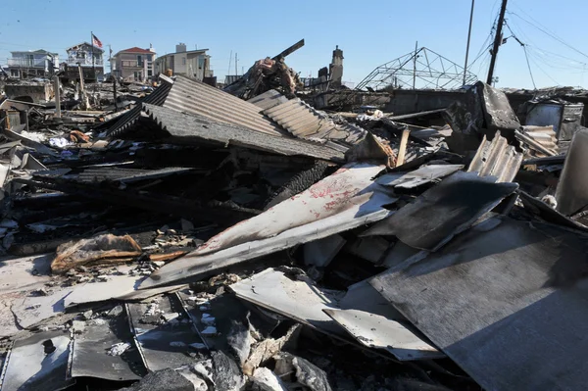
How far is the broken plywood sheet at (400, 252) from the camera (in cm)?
360.4
